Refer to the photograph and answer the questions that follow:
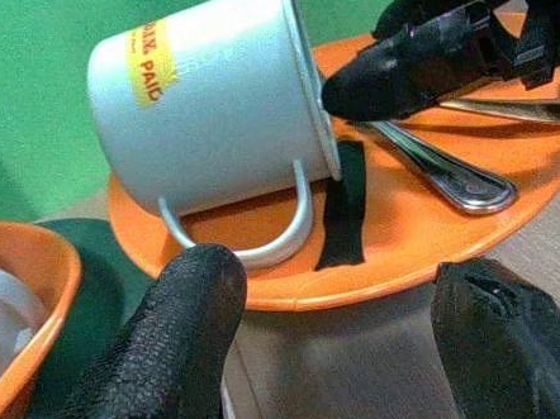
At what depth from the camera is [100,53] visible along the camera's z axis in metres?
0.192

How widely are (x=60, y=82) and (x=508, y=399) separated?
38.1 centimetres

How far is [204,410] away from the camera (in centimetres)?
7.1

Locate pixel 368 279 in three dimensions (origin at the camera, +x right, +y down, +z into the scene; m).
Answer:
(0.028, 0.022, 0.162)

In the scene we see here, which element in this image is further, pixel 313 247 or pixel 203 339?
pixel 313 247

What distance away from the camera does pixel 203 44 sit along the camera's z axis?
180mm

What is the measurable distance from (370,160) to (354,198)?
27mm

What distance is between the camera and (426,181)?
200 millimetres

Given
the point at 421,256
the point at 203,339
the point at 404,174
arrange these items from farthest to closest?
the point at 404,174, the point at 421,256, the point at 203,339

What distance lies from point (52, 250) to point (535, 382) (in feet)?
0.792

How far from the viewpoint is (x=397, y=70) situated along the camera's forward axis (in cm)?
16.8

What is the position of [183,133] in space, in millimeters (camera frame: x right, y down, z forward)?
(-33, -26, 181)

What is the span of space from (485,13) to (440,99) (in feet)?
0.098

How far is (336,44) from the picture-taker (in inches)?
12.15

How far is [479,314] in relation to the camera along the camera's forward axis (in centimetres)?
7.7

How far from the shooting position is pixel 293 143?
0.183 m

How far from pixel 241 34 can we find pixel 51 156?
0.906ft

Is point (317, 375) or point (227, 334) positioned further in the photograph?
point (317, 375)

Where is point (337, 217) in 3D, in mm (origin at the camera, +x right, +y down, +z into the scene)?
(22, 3, 198)

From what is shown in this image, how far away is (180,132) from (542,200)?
0.404 ft

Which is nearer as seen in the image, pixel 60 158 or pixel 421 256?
pixel 421 256

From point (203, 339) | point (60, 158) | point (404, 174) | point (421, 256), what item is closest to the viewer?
point (203, 339)

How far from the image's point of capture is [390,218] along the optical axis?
0.624 ft
